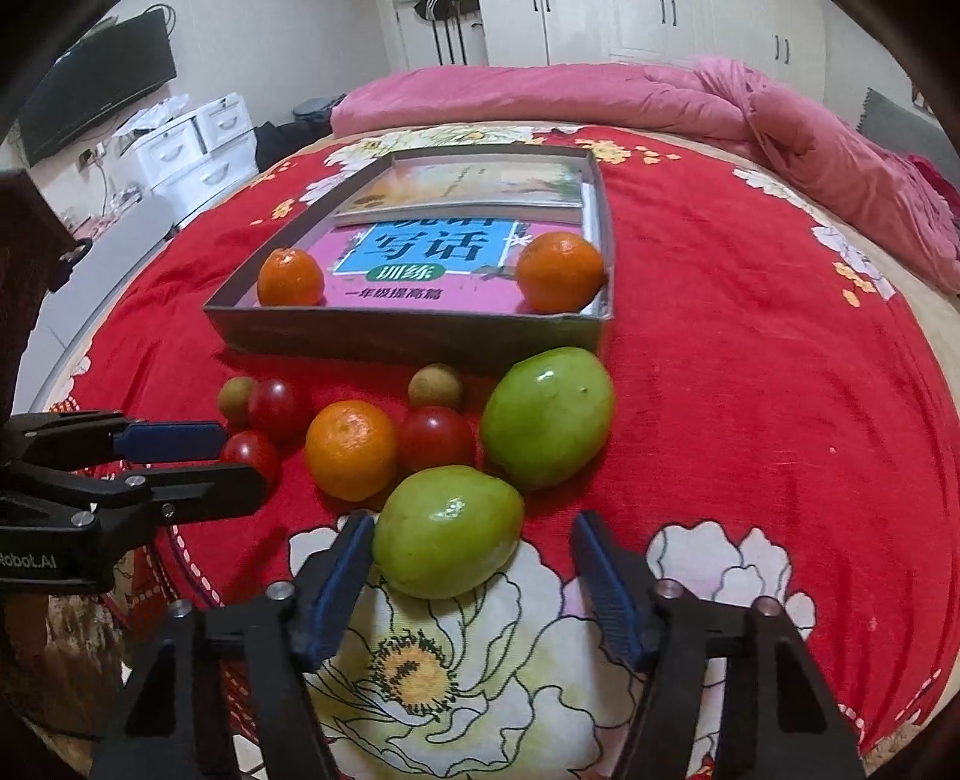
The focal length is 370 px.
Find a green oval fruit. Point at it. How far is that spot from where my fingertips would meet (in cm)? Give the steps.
Where the fingertips would meet: at (479, 521), depth ≈ 12.9 cm
Green oval fruit: at (447, 530), depth ≈ 10.2 cm
Forward = object depth − fingertip depth = 10.2 − 12.9 = -2.7 cm
Right of the fingertips ≈ -0.9 cm
Down from the fingertips ≈ -0.5 cm
Straight-line distance = √(forward² + right² + down²) = √((-2.7)² + (-0.9)² + (-0.5)²) = 2.9 cm
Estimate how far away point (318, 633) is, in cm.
6.6
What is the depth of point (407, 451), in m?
0.131
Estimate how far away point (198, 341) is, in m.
0.205
